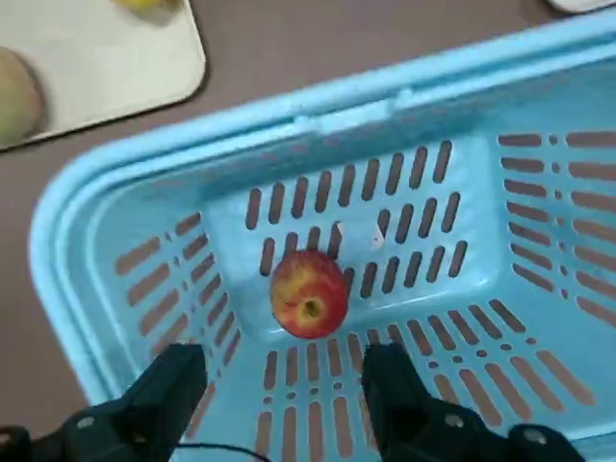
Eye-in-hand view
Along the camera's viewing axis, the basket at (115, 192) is 173 millimeters out.
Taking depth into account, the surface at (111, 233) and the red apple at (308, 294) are 154 millimeters apart.
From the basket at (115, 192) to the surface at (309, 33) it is 217 millimeters.
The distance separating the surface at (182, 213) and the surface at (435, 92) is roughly 205 millimeters.
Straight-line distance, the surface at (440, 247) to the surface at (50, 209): 305 millimeters.
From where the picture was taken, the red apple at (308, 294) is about 297 millimeters away.
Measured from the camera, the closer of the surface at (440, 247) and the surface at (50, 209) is the surface at (50, 209).
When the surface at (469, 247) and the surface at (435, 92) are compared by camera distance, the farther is the surface at (469, 247).
